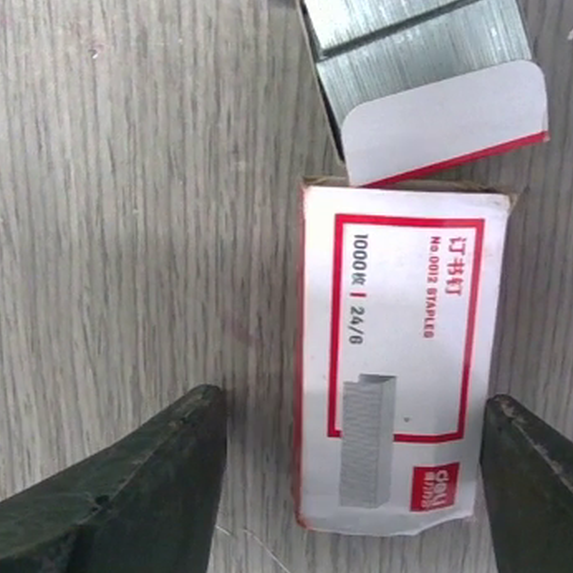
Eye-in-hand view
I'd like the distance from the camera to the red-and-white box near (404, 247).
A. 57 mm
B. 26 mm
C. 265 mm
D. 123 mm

D

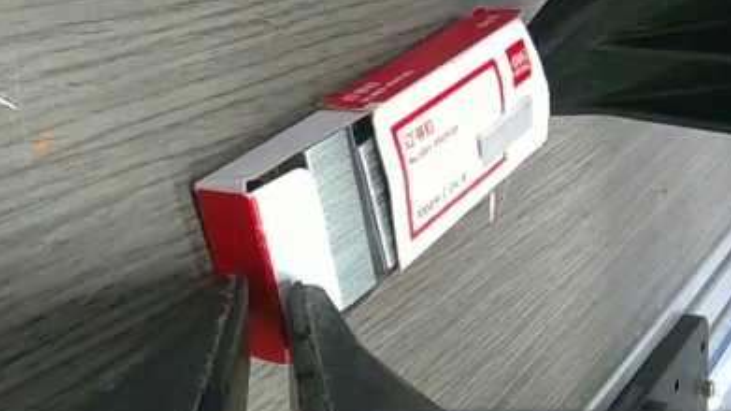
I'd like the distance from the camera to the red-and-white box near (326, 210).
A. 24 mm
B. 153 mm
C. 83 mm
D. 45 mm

B

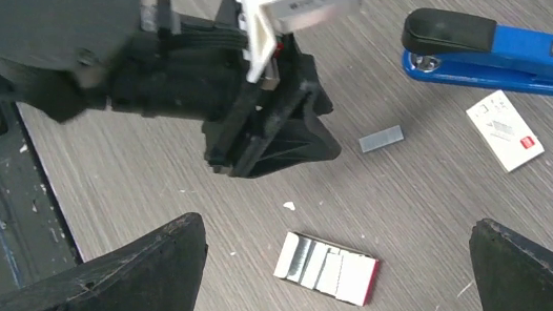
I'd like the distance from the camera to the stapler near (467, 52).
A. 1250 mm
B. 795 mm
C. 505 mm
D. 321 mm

D

